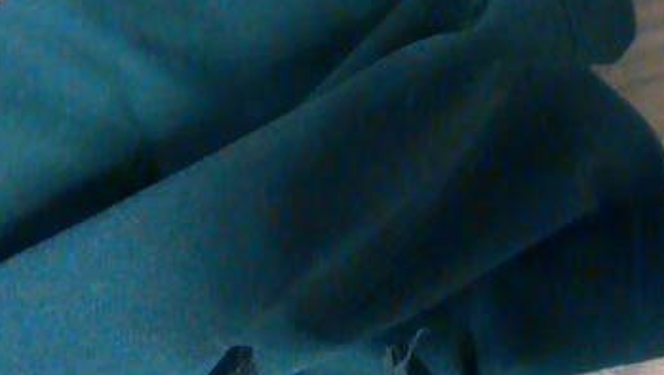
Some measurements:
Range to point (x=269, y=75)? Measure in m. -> ~0.147 metres
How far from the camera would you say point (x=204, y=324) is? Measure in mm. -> ~140 millimetres
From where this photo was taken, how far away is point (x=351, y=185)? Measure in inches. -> ~5.2 inches
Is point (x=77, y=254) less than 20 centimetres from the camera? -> Yes
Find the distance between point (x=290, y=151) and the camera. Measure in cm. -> ~13.3 centimetres
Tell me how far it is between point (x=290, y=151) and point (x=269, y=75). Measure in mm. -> ~25 millimetres
